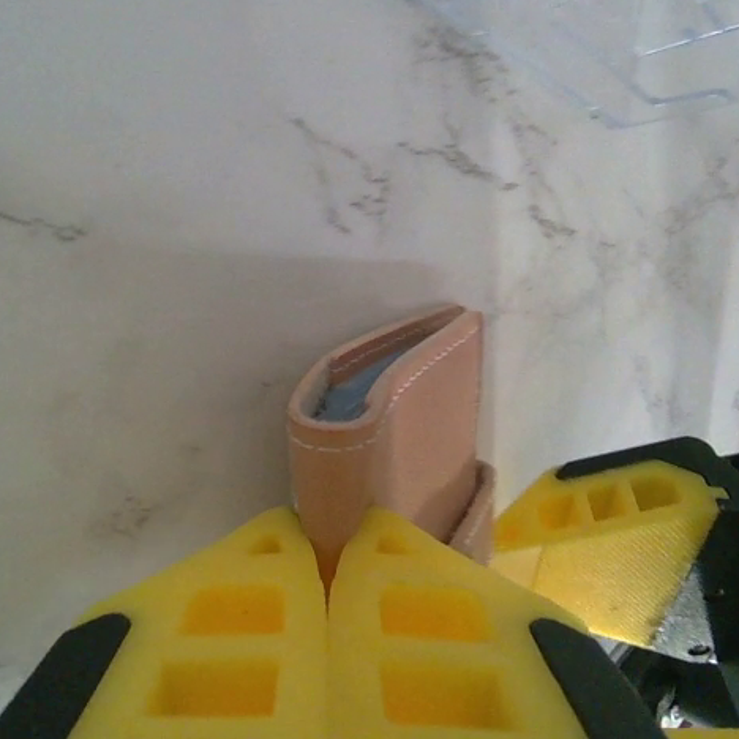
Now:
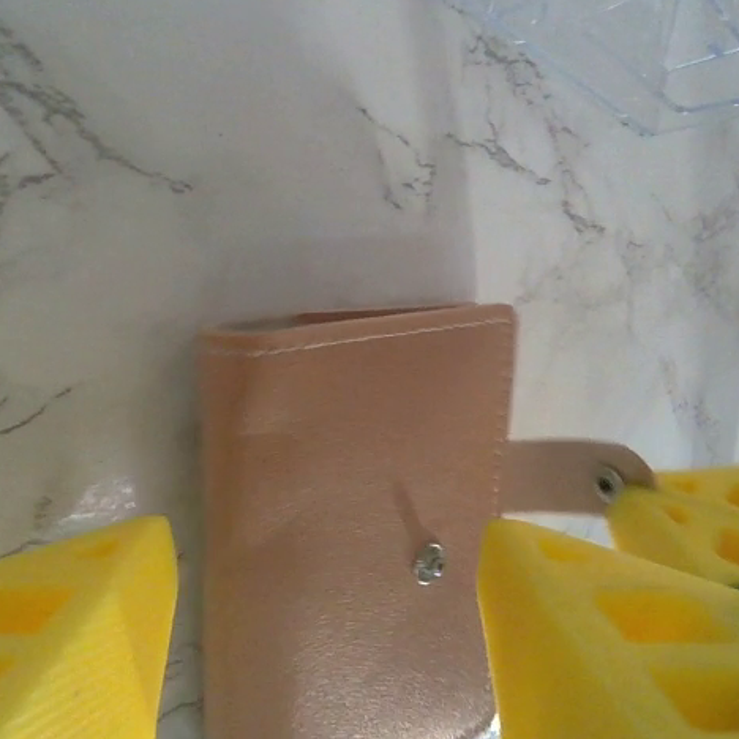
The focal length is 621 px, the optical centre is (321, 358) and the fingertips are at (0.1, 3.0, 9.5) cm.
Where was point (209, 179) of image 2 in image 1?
[106, 220]
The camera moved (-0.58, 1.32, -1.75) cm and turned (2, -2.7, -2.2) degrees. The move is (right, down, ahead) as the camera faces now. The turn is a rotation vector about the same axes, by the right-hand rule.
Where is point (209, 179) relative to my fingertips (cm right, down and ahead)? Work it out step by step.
Match in image 1: (106, 220)
Lens distortion: small
With the camera's turn undone = (106, 220) rotated by (-2, 2.7, 2.2) degrees = (145, 237)
Shift in x = 145 - 209 = -64 px
Pixels from centre = 145 - 321 = -176 px
Depth = (focal length * move right - pixels from centre * move ahead) / shift = (621 * (-0.58) - (-176) * (-1.75)) / (-64) = (-360.18 - 308) / (-64) = -668.18 / (-64) = 10.4 cm
Right of the camera = (x - centre x) * depth / focal length = (209 - 321) * 10.4 / 621 = -1.9 cm
Down from the camera = (y - centre y) * depth / focal length = (179 - 358) * 10.4 / 621 = -3.0 cm
From the fingertips = (right, down, depth) - fingertips = (-1.9, -3.0, 10.4) - (0.1, 3.0, 9.5) = (-2.0, -6.0, 0.9) cm
If I closed now, would that point be between the fingertips? no
